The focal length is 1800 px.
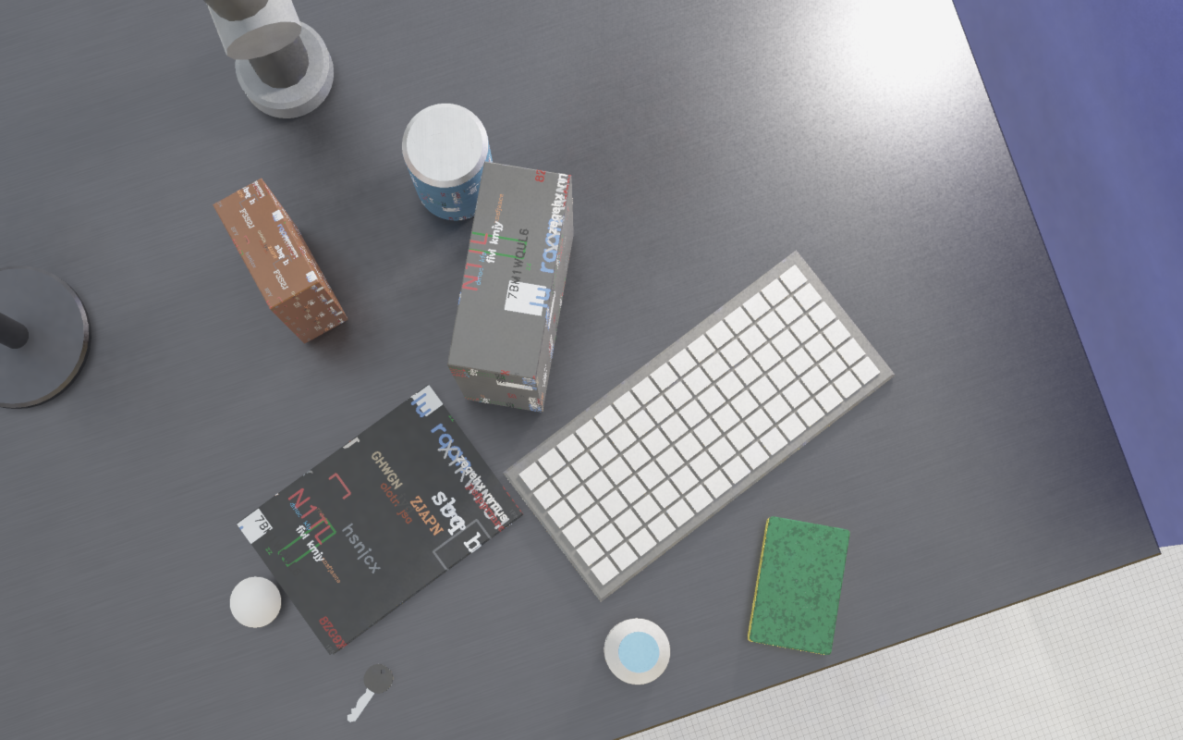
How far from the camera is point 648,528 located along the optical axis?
1441 millimetres

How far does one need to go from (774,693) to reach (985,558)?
892 mm

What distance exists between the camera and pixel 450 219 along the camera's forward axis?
1.48 m

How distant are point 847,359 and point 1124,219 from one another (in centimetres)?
28.2

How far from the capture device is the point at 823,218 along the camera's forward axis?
4.892 ft

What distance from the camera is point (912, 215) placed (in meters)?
1.49

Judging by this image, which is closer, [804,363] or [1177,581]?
[804,363]

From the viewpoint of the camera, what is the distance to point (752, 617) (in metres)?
1.42

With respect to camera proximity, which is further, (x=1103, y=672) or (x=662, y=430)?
(x=1103, y=672)

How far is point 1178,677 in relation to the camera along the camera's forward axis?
7.562ft

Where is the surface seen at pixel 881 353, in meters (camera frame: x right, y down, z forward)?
(0.237, -0.013, 1.475)

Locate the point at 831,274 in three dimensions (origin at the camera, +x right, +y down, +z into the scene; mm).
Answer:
(198, -79, 1484)

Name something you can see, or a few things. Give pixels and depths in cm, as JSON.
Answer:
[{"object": "key", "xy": [372, 685], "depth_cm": 143.3}]

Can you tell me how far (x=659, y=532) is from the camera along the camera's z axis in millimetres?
1437

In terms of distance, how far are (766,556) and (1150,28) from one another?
0.50 meters

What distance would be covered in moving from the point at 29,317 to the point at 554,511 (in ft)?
1.49

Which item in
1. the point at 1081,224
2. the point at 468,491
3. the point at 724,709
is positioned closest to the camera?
the point at 468,491

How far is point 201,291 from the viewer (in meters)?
1.48
